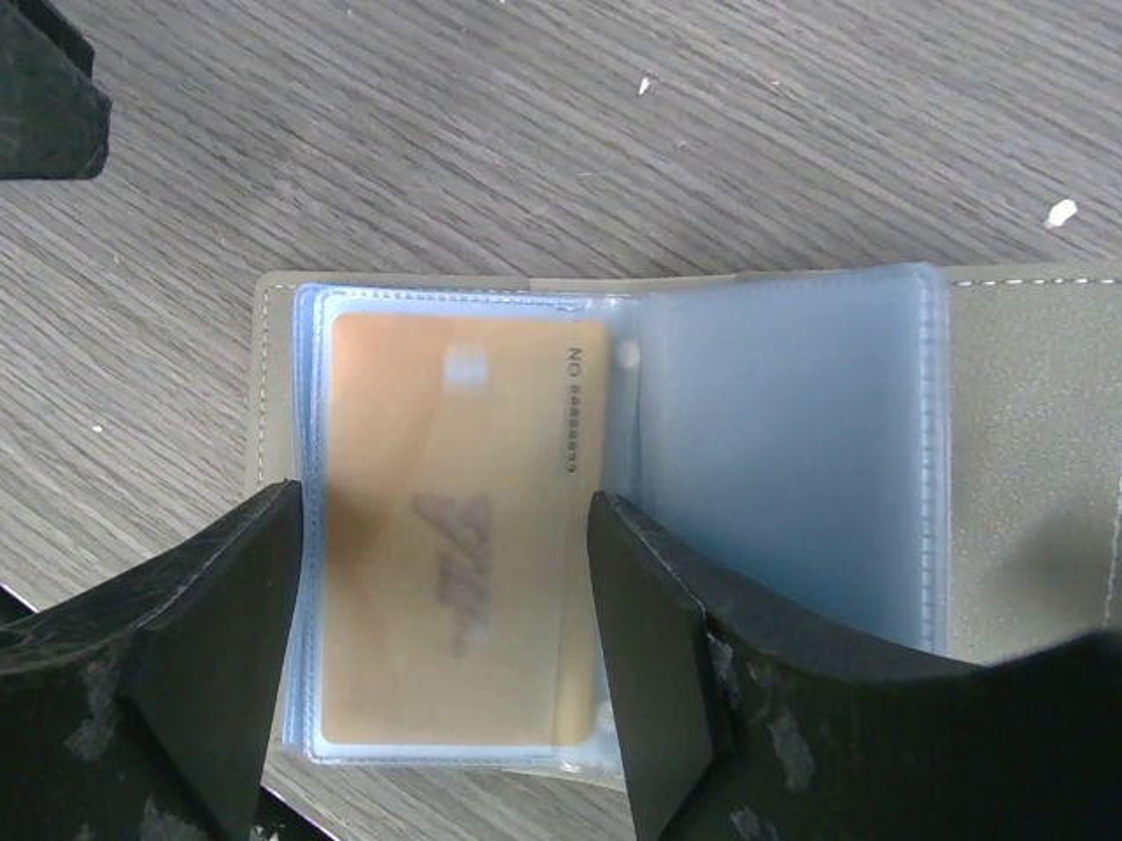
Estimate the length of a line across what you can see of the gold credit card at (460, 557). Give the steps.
Real span ≈ 8.4 cm
Edge pixels: (454, 744), (470, 318)
Apparent span = √((470 - 454)² + (744 - 318)²) = 426 px
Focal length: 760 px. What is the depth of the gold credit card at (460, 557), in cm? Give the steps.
Distance from the camera = focal length × real span / apparent span = 760 × 8.4 / 426 = 15.0 cm
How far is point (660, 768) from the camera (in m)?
0.097
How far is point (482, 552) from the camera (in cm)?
14.9
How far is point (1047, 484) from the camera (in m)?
0.140
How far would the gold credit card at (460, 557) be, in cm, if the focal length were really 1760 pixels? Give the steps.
Distance from the camera = focal length × real span / apparent span = 1760 × 8.4 / 426 = 34.7 cm
